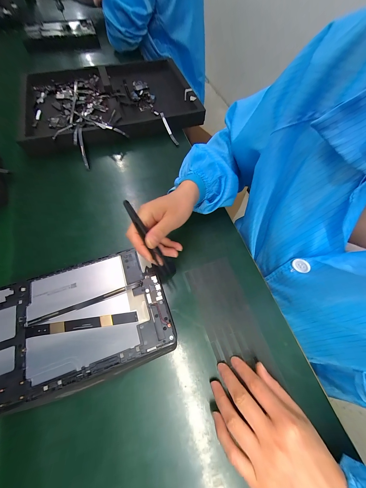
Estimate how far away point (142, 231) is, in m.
0.233
